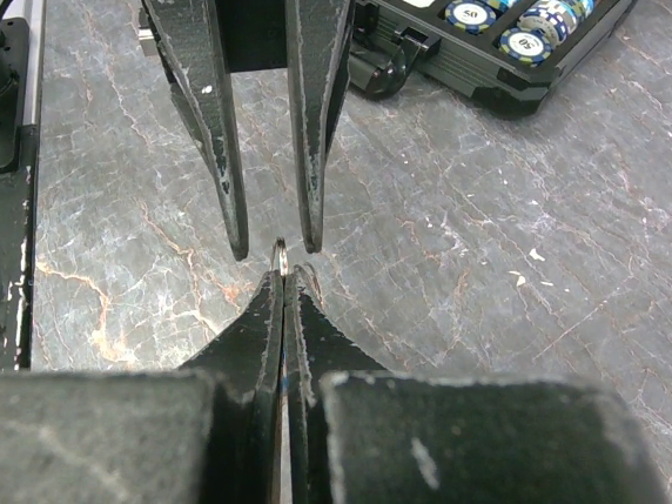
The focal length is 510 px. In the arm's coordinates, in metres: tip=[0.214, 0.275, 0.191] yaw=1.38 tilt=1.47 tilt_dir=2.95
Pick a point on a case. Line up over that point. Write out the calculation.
Case: at (404, 40)
Spot straight below the gripper: (288, 421)
Gap right in the picture ≈ 0.093 m
Gap up in the picture ≈ 0.284 m
Picture right, in the arm's axes = (cos(yaw), sin(yaw)) = (cos(1.38), sin(1.38)) = (0.190, 0.982)
Picture up, in the arm's axes = (-sin(yaw), cos(yaw)) = (-0.982, 0.190)
Move = gap right * picture right + gap up * picture up = 0.093 * (0.190, 0.982) + 0.284 * (-0.982, 0.190) = (-0.261, 0.145) m
New position = tip + move = (0.214, 0.275) + (-0.261, 0.145) = (-0.047, 0.420) m
Distance to move = sqrt((-0.261)^2 + 0.145^2) = 0.299 m
Already lined up (within 0.02 m)? 0.299 >= 0.02, so no
